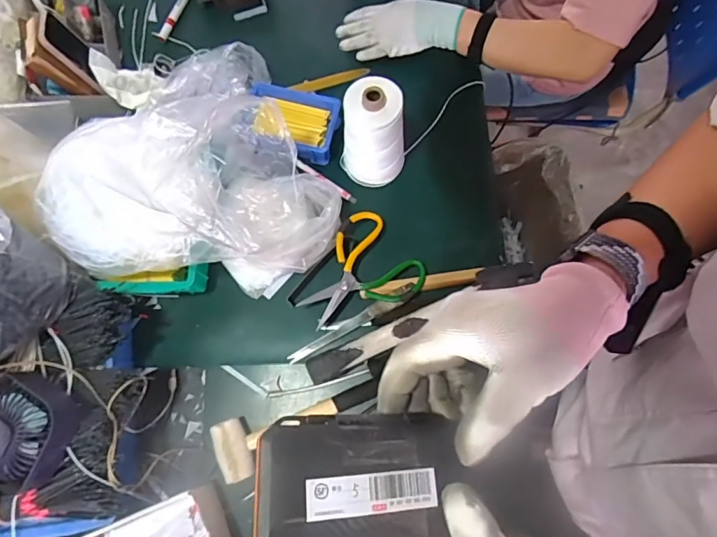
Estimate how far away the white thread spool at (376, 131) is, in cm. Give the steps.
Edge pixels: (373, 75), (372, 188)
Real size parallel to the image plane ~ 16.5 cm
Apparent size = sqrt((373 - 372)**2 + (188 - 75)**2) = 113 px
Focal length ~ 480 px
Depth = focal length * real size / apparent size = 480 * 16.5 / 113 = 70.1 cm
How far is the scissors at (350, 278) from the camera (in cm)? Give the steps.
Edge pixels: (295, 305), (384, 225)
Real size parallel to the image plane ~ 17.6 cm
Apparent size = sqrt((384 - 295)**2 + (305 - 225)**2) = 120 px
Depth = focal length * real size / apparent size = 480 * 17.6 / 120 = 70.4 cm
